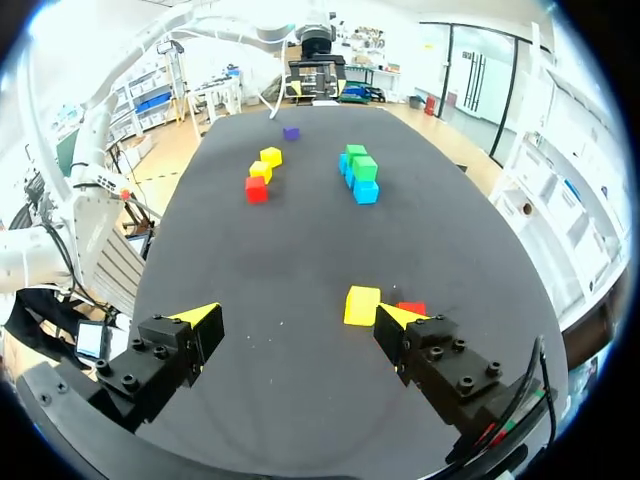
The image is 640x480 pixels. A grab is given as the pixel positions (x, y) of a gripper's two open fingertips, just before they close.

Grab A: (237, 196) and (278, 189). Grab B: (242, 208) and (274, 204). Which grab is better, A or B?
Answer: A

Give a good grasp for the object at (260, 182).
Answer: [[243, 195], [273, 191]]

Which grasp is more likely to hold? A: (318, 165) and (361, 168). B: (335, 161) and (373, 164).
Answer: B

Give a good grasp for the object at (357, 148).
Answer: [[336, 168], [379, 172]]

